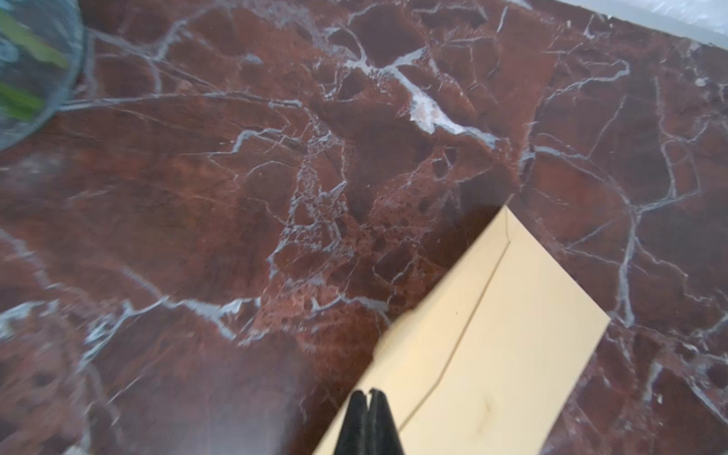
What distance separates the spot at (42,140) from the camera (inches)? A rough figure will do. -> about 6 in
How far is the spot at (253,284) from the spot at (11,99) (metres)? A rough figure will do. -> about 0.13 m
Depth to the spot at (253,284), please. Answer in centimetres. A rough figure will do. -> about 16 cm
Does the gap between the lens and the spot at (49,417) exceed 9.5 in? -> no
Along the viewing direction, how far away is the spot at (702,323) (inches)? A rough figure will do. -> about 9 in
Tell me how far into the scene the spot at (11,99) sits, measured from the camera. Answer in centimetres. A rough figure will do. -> about 13 cm
